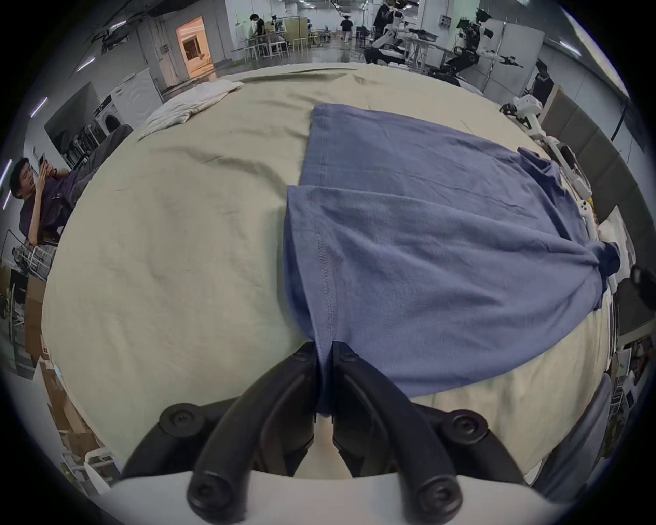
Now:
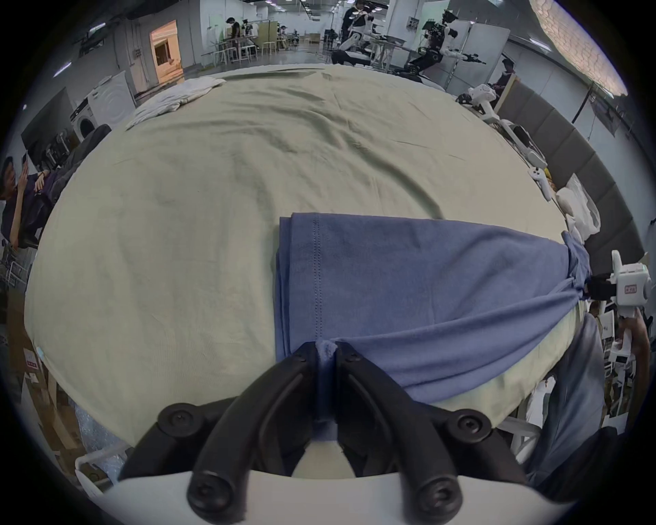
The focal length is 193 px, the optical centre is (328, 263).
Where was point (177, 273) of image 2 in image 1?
[175, 378]
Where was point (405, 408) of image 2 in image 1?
on the gripper
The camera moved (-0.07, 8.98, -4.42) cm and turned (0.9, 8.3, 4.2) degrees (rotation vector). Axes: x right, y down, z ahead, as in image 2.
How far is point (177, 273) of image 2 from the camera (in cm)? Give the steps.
Same point in image 1: (175, 378)
Lens distortion: too large to triangulate
Depth by eye ~ 12.4 cm
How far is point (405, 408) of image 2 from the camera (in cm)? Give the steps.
Same point in image 1: it moves with the camera, so can't triangulate
Depth by eye ~ 5.2 cm
